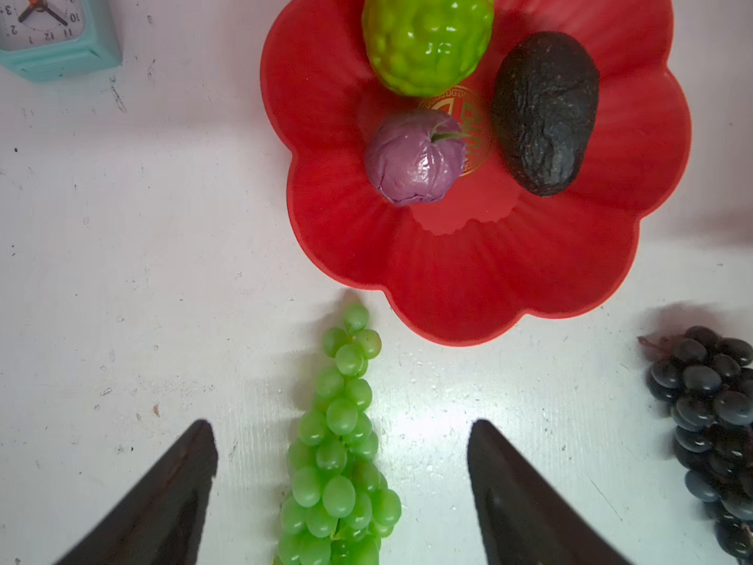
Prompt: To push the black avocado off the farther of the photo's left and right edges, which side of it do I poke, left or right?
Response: right

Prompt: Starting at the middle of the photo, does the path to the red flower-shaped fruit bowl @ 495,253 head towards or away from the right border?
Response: towards

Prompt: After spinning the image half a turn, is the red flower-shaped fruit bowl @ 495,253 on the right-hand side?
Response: no

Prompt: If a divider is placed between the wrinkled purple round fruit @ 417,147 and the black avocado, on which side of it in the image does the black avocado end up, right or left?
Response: right

